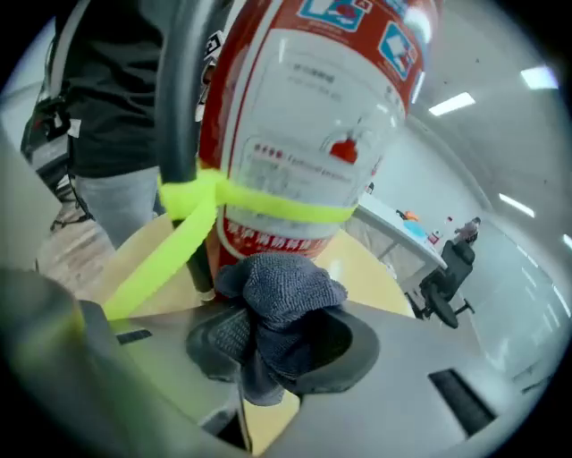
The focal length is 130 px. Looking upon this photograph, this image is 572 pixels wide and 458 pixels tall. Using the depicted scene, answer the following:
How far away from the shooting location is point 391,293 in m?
0.273

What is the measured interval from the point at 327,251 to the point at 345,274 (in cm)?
7.2

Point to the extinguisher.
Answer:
(312, 135)

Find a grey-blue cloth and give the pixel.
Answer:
[278,295]

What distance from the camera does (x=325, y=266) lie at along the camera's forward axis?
0.292 metres

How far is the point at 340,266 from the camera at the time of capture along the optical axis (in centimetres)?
30.5

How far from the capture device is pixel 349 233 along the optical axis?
6.858 feet

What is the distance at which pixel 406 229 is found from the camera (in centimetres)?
67.5

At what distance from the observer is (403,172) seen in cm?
301.3

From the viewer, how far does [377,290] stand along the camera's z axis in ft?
0.895

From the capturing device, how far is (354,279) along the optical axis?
28.2cm

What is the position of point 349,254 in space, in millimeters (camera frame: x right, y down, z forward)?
(186, 78, 355)

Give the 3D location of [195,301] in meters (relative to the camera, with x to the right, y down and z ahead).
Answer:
(-0.122, 0.103, 0.152)

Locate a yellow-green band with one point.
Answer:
(268, 207)
